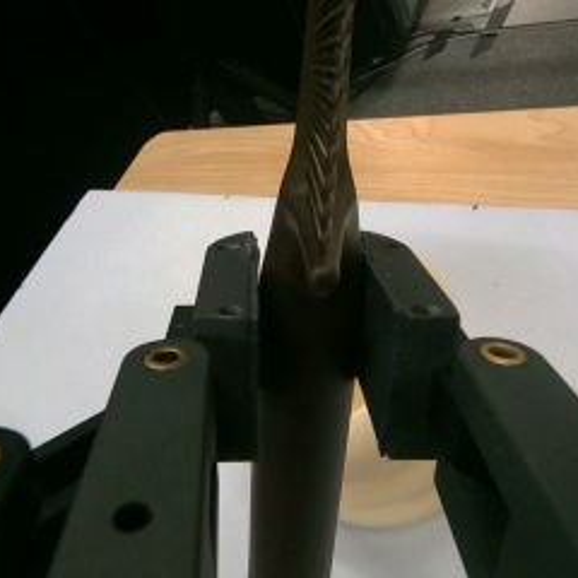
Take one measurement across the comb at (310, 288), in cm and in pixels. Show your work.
Real span ≈ 1.6 cm
Opposite edges: (261, 286), (354, 291)
Span in the image = √((354 - 261)² + (291 - 286)²) = 93 px
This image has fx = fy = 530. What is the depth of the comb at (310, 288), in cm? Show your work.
Distance from the camera = focal length · real span / span in the image = 530 · 1.6 / 93 = 9.1 cm
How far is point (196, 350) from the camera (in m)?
0.076
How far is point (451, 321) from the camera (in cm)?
7.6
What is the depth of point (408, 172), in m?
0.380
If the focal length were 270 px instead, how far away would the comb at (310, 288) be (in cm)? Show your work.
Distance from the camera = focal length · real span / span in the image = 270 · 1.6 / 93 = 4.6 cm
